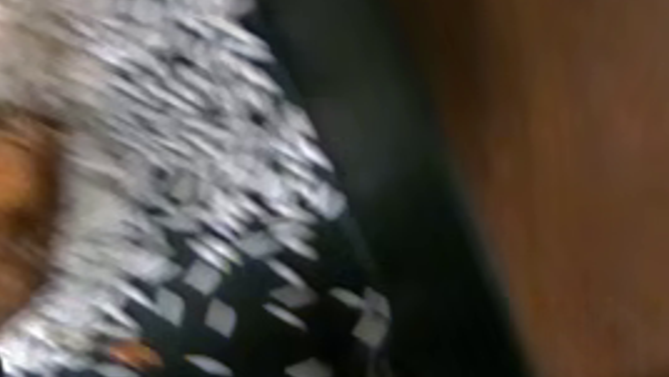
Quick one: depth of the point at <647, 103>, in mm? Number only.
186
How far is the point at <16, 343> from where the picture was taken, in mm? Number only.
150
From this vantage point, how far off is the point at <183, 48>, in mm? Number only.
141
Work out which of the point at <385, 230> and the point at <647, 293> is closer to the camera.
point at <385, 230>
